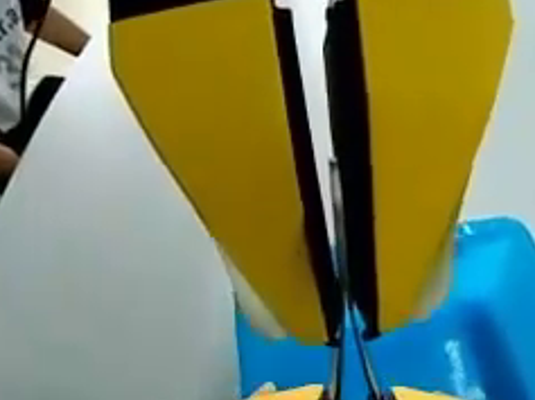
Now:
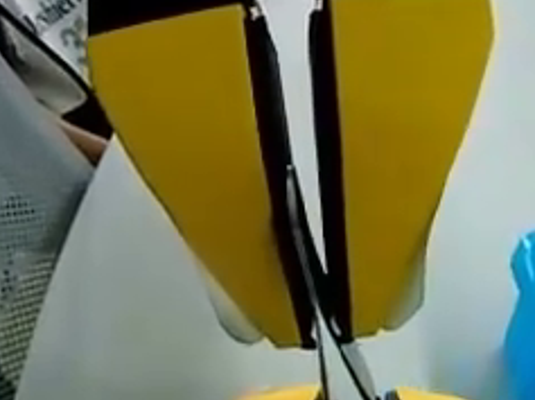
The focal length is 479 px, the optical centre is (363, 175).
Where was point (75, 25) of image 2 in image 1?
[7, 52]
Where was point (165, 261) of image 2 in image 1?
[42, 272]
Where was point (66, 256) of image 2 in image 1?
out of view
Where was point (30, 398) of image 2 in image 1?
out of view
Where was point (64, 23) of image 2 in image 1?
out of view
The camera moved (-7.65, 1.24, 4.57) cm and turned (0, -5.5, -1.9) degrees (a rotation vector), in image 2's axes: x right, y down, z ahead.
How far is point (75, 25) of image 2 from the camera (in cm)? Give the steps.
In image 1: (7, 52)
Lens distortion: too large to triangulate
Depth by eye ≈ 67.9 cm
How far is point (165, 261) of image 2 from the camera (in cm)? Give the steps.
In image 1: (42, 272)
Lens distortion: too large to triangulate
Depth by eye ≈ 20.0 cm
